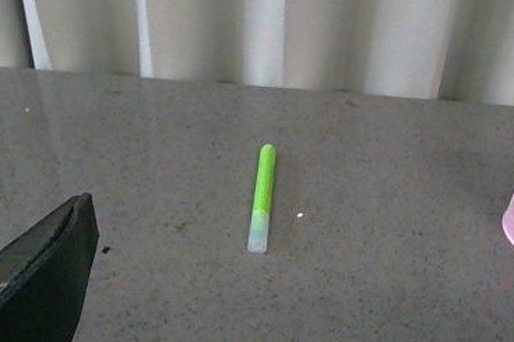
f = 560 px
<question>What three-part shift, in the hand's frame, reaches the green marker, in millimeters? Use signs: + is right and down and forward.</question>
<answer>-14, 260, 264</answer>
